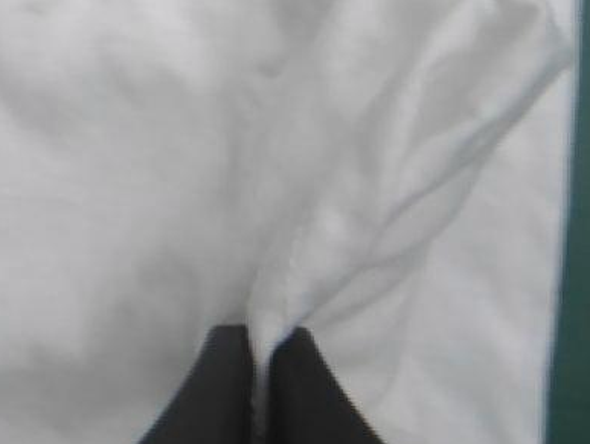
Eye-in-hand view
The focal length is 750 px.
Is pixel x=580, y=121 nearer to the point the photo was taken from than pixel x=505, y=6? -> No
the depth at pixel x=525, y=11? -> 14.1 cm
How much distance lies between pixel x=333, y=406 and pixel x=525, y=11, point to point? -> 8.6 cm
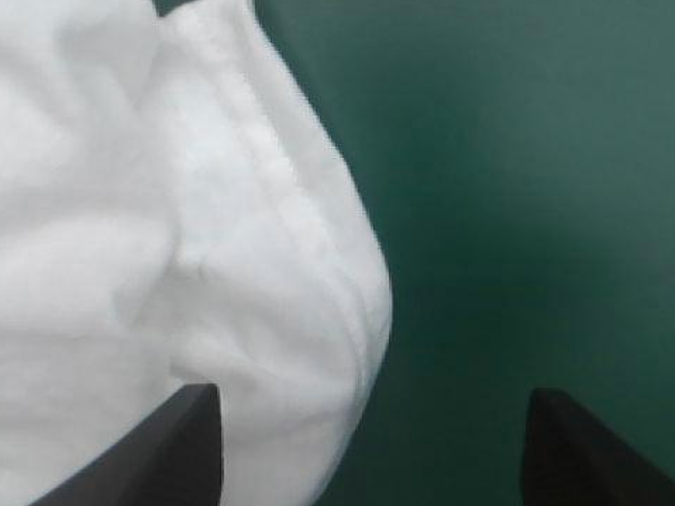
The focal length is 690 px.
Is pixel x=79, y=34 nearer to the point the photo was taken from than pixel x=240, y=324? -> Yes
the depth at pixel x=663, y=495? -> 8.4 cm
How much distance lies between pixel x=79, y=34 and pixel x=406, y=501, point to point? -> 12.4 cm
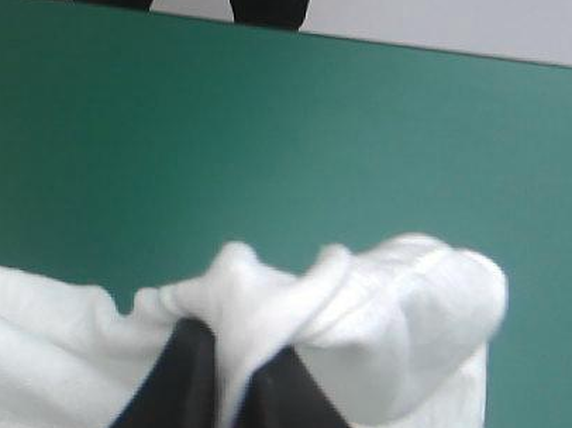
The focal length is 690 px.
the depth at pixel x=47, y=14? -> 47.2 cm
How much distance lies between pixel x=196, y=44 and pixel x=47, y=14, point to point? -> 11.2 cm
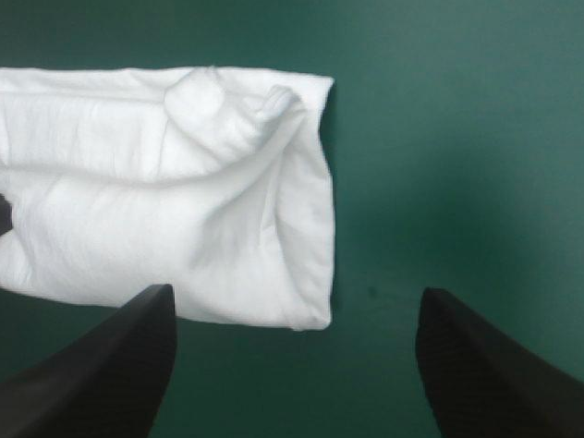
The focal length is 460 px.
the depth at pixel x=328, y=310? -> 21.8 cm
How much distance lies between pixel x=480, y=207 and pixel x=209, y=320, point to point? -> 13.6 cm
